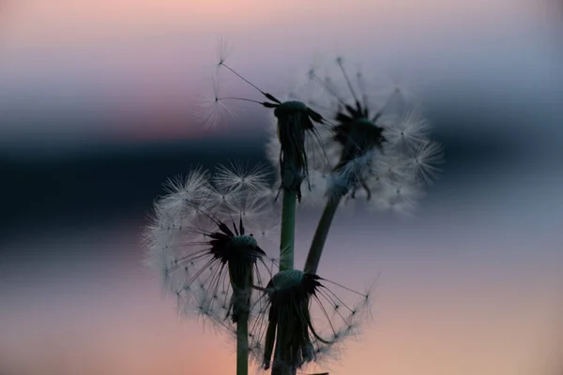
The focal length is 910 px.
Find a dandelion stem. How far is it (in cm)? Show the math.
Location: (287, 230)
Opposite edges: (285, 270), (290, 189)
Size in the image = sqrt((290 - 285)^2 + (270 - 189)^2) = 81 px
Real size: about 1.9 cm
Depth = focal length * real size / size in the image = 910 * 1.9 / 81 = 21.3 cm
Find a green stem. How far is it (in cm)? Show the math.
Location: (321, 234)
Opposite edges: (307, 273), (340, 193)
Size in the image = sqrt((340 - 307)^2 + (273 - 193)^2) = 87 px
Real size: about 2.2 cm
Depth = focal length * real size / size in the image = 910 * 2.2 / 87 = 23.0 cm
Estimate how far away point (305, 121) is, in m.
0.222
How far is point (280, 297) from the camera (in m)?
0.212
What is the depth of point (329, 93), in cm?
25.7
